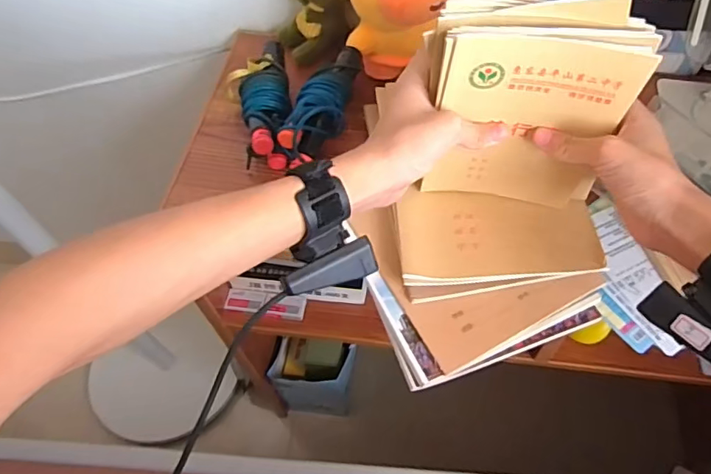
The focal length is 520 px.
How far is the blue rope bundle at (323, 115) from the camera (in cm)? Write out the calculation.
Edges: (351, 49), (290, 169)
Real span ≈ 15.0 cm
Span in the image = √((351 − 290)² + (169 − 49)²) = 135 px
Distance = focal length × real span / span in the image = 520 × 15.0 / 135 = 57.8 cm
